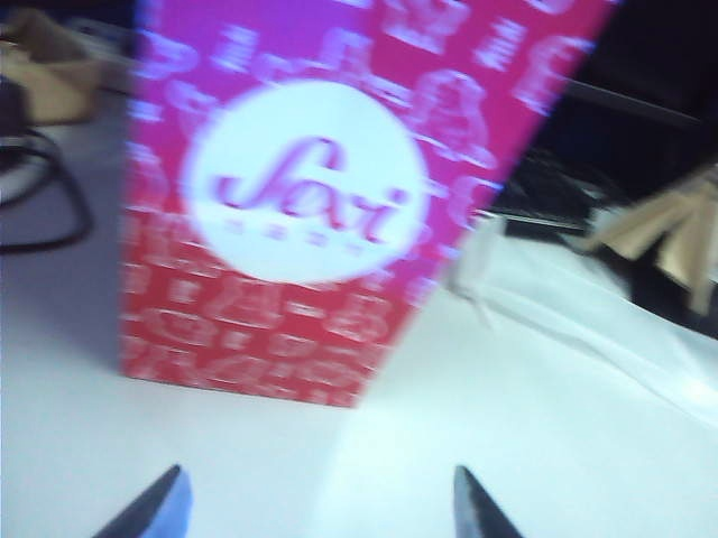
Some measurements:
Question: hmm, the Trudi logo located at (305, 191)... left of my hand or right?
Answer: left

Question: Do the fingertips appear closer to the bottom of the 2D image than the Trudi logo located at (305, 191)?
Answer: yes

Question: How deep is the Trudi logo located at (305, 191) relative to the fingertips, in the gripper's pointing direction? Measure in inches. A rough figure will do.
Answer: approx. 4 inches

